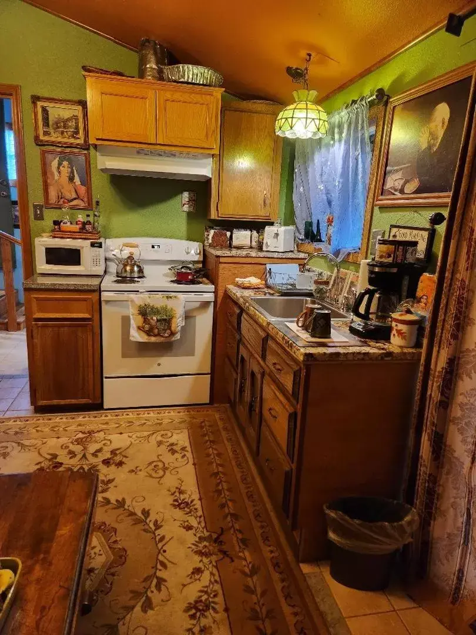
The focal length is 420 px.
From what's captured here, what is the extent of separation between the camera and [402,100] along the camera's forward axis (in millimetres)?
1968

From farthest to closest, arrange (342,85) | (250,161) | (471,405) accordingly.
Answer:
(250,161) → (342,85) → (471,405)

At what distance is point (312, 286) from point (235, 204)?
952 mm

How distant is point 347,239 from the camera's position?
2.51 metres

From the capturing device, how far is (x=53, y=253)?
2.83 metres

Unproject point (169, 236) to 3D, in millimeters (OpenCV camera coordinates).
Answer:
(-556, -656, 3375)

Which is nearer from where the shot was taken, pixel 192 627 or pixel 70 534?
pixel 70 534

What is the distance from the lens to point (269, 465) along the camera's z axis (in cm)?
195

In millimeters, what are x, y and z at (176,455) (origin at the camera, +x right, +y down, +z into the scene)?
(-360, 811, 2436)

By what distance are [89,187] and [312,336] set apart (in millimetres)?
2366

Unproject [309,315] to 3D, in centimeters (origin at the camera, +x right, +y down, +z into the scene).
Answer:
(30, -1, 177)

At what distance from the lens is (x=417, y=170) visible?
188 centimetres

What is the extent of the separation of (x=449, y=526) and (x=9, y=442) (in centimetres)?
235

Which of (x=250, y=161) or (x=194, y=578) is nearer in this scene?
(x=194, y=578)

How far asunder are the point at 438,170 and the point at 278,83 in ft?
5.01

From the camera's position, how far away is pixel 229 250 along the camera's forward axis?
3072mm

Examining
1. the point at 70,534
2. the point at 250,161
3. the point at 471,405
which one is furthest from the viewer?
the point at 250,161

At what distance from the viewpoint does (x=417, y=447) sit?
1603 millimetres

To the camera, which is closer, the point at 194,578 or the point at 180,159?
the point at 194,578

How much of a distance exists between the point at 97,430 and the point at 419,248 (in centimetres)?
217

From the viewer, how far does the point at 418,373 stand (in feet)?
5.30

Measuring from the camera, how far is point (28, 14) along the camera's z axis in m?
2.90

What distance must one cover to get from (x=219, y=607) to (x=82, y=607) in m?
0.47
